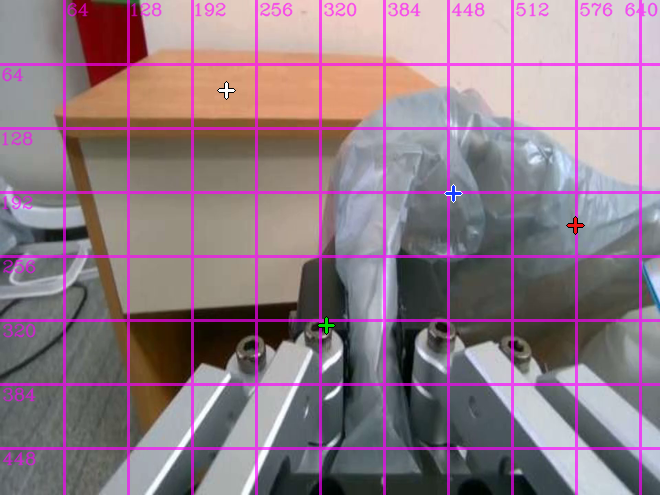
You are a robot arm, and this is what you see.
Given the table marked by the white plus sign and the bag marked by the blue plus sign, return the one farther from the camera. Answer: The table.
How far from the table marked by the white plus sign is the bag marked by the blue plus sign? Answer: 29.3 cm.
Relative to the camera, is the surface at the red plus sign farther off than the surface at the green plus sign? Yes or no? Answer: Yes.
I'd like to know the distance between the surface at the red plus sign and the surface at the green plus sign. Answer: 11.7 cm.
